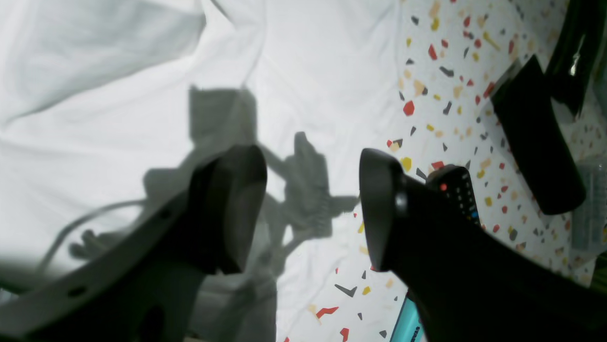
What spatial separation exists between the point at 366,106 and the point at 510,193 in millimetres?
246

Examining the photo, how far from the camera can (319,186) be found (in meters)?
0.240

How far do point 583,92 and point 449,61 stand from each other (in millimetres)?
234

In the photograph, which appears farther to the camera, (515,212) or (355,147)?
(515,212)

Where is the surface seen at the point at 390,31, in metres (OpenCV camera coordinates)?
(0.079, -0.126, 0.261)

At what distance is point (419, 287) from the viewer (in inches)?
3.06

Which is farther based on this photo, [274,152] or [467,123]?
[467,123]

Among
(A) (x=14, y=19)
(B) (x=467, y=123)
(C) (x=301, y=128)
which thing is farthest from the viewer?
(B) (x=467, y=123)

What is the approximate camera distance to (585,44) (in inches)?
14.77

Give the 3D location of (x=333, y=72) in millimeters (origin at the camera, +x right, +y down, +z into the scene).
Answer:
(25, -81, 238)

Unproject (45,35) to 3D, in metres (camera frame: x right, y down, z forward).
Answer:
(-0.140, -0.073, 0.154)

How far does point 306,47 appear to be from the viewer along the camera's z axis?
8.87 inches

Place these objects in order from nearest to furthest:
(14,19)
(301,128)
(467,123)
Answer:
(14,19) → (301,128) → (467,123)

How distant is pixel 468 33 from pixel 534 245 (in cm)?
29.8

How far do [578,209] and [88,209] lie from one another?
0.568m

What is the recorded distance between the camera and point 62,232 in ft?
0.542

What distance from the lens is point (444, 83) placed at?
0.296 meters

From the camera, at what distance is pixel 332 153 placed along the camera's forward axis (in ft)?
0.799

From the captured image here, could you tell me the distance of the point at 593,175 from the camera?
0.376 m

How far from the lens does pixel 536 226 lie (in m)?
0.391

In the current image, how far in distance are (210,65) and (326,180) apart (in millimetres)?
124

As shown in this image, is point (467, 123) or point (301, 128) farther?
point (467, 123)

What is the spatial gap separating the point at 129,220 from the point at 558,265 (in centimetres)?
55.7
